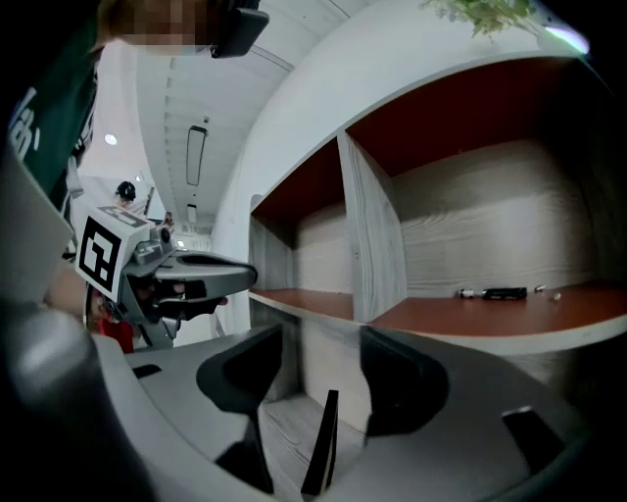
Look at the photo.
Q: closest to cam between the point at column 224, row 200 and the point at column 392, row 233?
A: The point at column 392, row 233.
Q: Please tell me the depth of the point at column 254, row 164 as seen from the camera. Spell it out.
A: One hundred six centimetres.
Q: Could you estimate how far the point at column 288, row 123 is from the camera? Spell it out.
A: Sixty-five centimetres.
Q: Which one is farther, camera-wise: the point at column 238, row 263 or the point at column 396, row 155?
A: The point at column 396, row 155.
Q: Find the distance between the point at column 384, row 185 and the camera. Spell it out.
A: Twenty centimetres.
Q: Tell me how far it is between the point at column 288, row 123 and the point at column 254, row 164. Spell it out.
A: Fifty-four centimetres.
